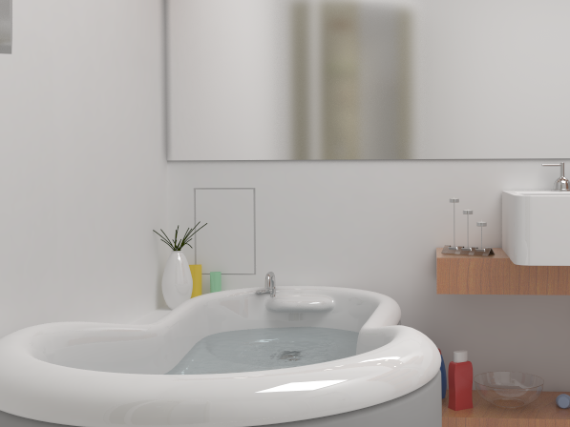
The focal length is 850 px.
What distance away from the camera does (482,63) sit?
3086 mm

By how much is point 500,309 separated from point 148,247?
132 cm

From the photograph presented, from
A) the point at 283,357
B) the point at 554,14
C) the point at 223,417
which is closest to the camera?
the point at 223,417

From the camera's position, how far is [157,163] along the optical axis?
3.20 metres

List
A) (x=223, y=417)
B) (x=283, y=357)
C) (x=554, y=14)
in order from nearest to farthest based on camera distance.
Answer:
(x=223, y=417), (x=283, y=357), (x=554, y=14)

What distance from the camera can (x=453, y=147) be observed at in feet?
10.2

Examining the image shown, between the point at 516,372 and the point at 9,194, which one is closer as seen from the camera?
the point at 9,194

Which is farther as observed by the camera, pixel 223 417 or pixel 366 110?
pixel 366 110

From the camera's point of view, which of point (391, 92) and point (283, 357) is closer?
point (283, 357)

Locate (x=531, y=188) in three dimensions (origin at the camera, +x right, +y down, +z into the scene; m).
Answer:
(0.92, -0.09, 3.09)

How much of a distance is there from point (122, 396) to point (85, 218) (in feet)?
3.89

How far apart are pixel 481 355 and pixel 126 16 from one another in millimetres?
1769

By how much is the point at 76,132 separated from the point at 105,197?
0.94ft

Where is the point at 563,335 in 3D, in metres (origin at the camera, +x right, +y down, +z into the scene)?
(1.04, 0.46, 3.10)

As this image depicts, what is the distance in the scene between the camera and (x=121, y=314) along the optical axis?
2856mm

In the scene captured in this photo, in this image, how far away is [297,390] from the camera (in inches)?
58.1

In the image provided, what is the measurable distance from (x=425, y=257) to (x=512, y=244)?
1.76 ft

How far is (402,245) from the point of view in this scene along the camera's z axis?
3.18 m

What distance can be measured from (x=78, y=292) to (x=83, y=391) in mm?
1067

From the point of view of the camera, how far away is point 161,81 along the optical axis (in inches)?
128

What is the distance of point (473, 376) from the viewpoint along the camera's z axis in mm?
3166

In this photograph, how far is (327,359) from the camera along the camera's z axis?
2570 millimetres

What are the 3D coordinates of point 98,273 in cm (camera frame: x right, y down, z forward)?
(-57, 18, 266)
